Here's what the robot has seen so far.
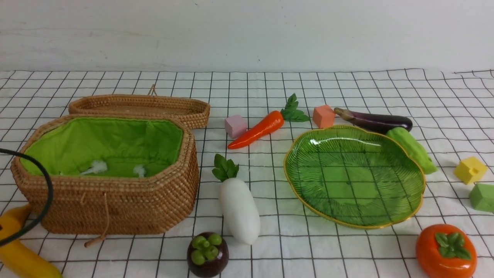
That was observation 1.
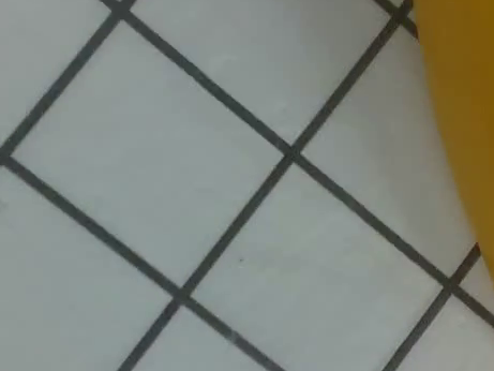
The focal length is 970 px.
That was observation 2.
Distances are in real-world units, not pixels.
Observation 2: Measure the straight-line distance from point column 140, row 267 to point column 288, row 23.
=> Somewhere around 6.6 cm.
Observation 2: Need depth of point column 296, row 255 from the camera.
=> It's 22.4 cm away.
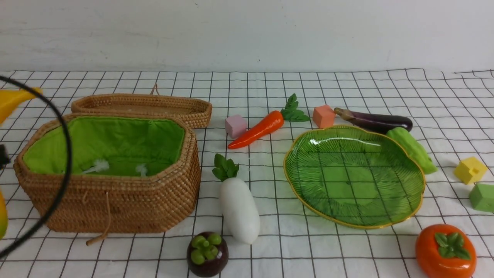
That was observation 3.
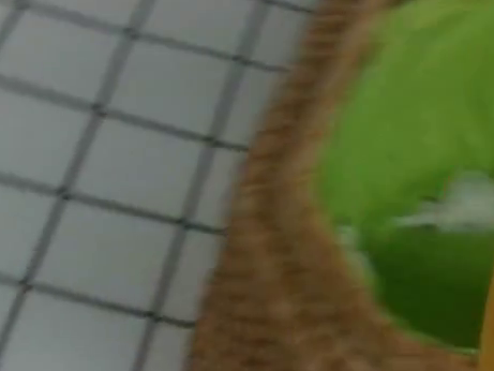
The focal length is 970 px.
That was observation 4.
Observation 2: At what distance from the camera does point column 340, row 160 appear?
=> Its depth is about 22.8 cm.
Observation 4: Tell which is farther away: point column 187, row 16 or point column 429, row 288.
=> That's point column 187, row 16.
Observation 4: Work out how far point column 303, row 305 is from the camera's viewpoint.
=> Estimated at 23.2 cm.
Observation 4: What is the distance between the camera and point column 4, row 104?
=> Point column 4, row 104 sits about 39.3 cm away.
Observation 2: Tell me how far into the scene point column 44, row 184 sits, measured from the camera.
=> Depth: 21.3 cm.
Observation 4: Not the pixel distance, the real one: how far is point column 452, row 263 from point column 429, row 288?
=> That's roughly 1.4 cm.
